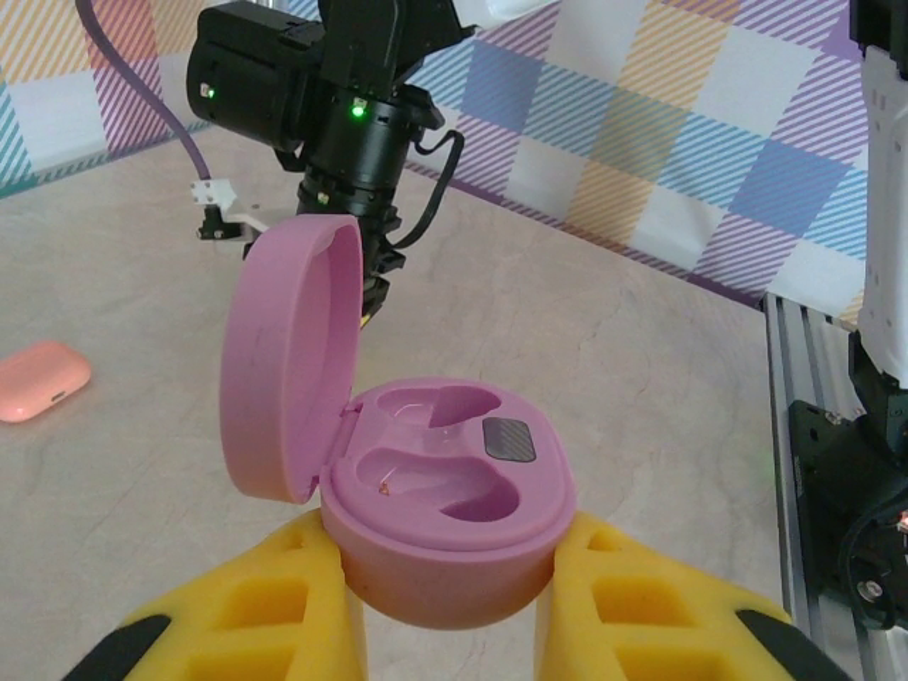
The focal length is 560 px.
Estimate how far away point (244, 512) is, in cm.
32.5
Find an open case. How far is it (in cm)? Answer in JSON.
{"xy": [447, 484], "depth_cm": 8.7}
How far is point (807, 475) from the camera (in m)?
0.437
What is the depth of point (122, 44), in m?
0.586
